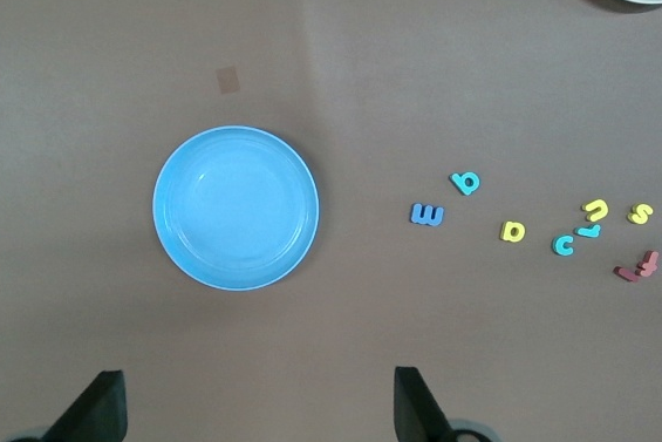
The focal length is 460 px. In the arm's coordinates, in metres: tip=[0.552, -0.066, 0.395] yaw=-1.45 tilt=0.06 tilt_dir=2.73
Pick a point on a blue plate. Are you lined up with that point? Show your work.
Blue plate: at (236, 195)
Where the gripper would land: (292, 210)
Gap right in the picture ≈ -0.069 m
Gap up in the picture ≈ 0.019 m
Picture right, in the arm's axes = (cos(yaw), sin(yaw)) = (cos(-1.45), sin(-1.45)) = (0.121, -0.993)
Picture up, in the arm's axes = (-sin(yaw), cos(yaw)) = (0.993, 0.121)
Move = gap right · picture right + gap up · picture up = -0.069 · (0.121, -0.993) + 0.019 · (0.993, 0.121) = (0.011, 0.071) m
Goal = tip + move = (0.552, -0.066) + (0.011, 0.071) = (0.563, 0.005) m
Distance to move = √(0.011² + 0.071²) = 0.072 m
Lined up (within 0.02 m)? 0.072 ≥ 0.02, so no
